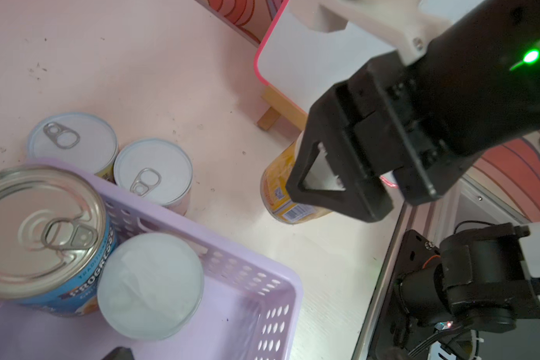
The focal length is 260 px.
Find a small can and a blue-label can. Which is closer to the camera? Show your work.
Small can: at (151, 285), depth ≈ 19.4 cm
Blue-label can: at (23, 229), depth ≈ 16.6 cm
Compare the depths: 16.6 < 19.4
Closer to the camera: blue-label can
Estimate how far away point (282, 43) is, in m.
0.35
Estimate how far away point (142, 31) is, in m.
0.42
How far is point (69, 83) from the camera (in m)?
0.34
